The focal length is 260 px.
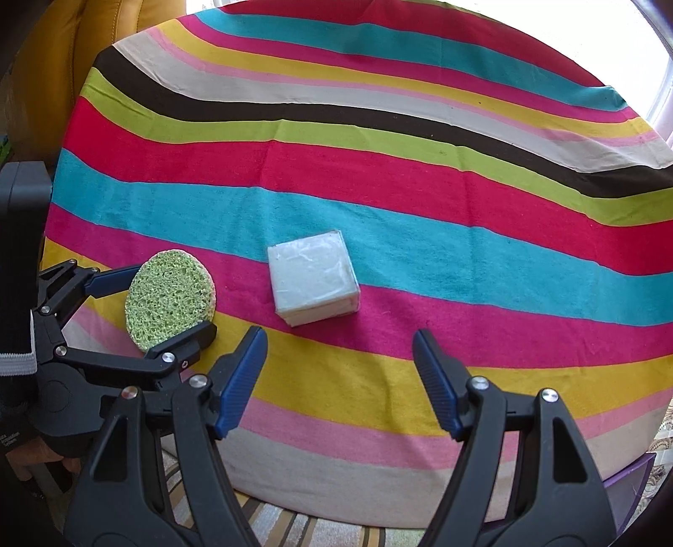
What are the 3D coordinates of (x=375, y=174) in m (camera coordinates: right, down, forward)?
(0.029, -0.074, 0.209)

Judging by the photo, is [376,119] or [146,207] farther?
[376,119]

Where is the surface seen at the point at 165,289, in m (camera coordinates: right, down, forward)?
(-0.120, 0.019, 0.146)

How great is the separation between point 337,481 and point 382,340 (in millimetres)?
92

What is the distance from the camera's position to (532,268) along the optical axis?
0.17m

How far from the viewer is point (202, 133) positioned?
252mm

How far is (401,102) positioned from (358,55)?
0.16 meters

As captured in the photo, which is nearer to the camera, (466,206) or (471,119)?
(466,206)

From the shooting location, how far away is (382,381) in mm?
136

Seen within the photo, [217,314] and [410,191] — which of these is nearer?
[217,314]

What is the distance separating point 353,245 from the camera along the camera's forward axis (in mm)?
175

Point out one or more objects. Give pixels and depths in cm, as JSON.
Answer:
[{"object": "white cube", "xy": [313, 275], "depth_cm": 13.1}, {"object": "round green sponge", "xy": [170, 298], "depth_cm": 14.4}, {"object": "striped cloth", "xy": [463, 201], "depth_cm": 19.6}]

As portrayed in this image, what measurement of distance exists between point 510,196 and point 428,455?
22.3cm

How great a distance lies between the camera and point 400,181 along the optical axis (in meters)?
0.20

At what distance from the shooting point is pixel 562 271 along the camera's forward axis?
164 millimetres

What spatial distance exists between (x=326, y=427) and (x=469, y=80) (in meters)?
0.47

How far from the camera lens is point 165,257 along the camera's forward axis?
0.16 m

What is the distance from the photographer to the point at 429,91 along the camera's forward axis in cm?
29.4
